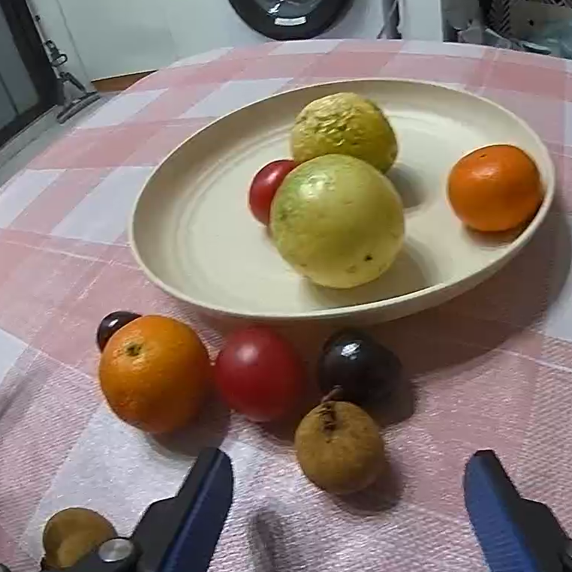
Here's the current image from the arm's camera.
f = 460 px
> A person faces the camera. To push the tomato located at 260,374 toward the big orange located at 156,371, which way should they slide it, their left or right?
Right.
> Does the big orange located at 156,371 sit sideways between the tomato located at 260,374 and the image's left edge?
Yes.
